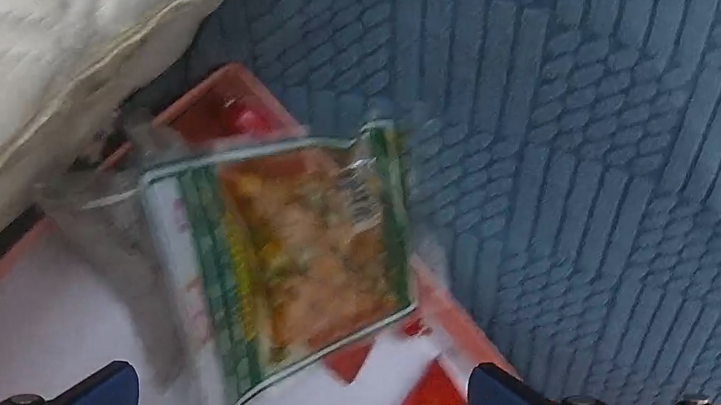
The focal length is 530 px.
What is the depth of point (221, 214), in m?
0.174
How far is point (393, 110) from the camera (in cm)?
19.6
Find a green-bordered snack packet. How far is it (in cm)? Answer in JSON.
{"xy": [285, 244], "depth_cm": 19.3}
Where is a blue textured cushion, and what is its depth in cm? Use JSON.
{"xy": [617, 9], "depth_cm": 13.4}
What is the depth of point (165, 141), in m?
0.182
